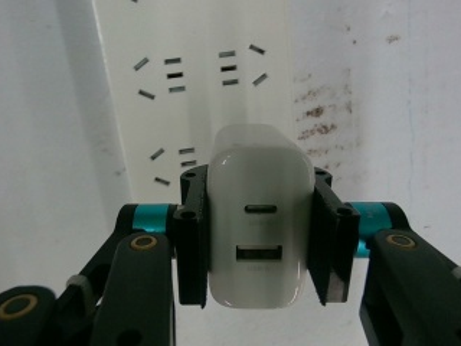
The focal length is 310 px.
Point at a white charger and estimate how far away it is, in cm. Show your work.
Position in the image: (261, 216)
Edges: (211, 216), (310, 216)
Size in the image = 310 - 211 = 99 px
Physical size: about 2.9 cm
Depth = focal length * physical size / size in the image = 310 * 2.9 / 99 = 9.1 cm
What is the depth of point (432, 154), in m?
0.197
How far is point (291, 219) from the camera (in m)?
0.089
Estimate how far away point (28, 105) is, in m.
0.167
